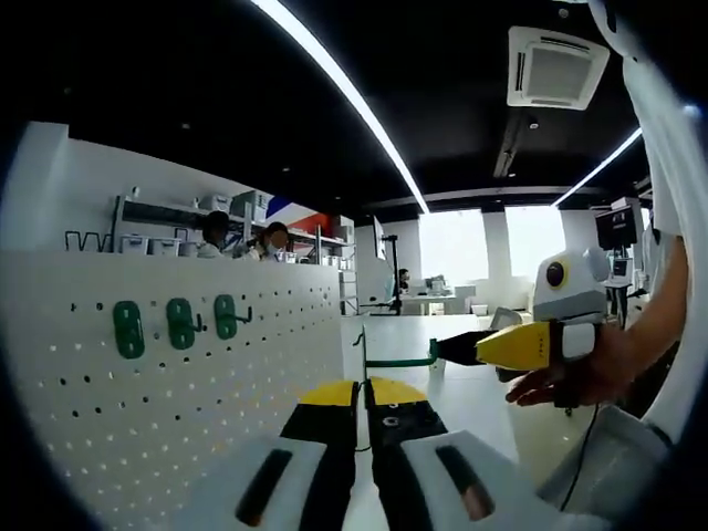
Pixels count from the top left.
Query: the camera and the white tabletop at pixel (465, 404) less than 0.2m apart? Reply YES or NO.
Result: NO
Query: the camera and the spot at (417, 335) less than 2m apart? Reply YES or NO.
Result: YES
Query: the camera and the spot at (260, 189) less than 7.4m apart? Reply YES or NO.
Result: YES
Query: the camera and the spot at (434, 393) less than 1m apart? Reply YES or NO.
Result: YES
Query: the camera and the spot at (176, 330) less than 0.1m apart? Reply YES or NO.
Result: NO
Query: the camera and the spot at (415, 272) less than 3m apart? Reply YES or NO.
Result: NO
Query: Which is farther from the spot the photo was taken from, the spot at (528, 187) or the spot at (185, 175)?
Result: the spot at (528, 187)
